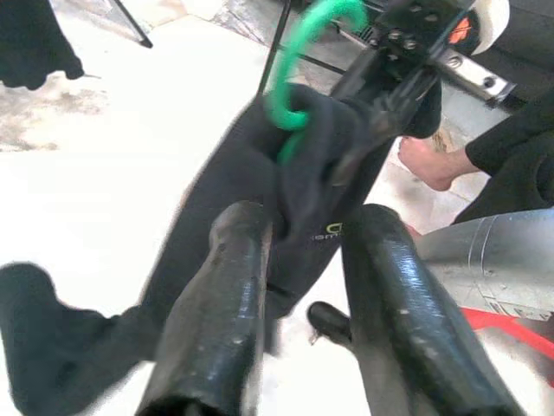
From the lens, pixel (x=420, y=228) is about 97.0 cm away.
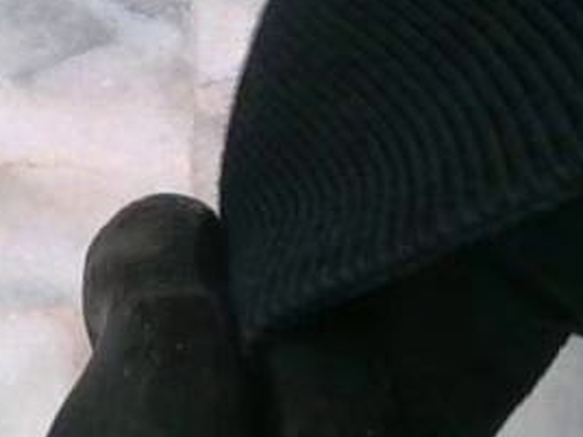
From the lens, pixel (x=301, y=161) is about 6.7 cm away.
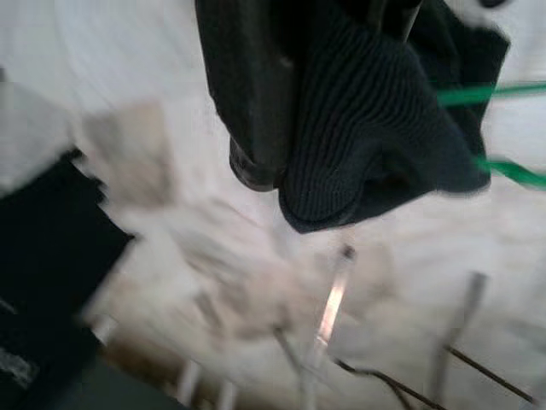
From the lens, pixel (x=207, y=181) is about 93.1 cm away.
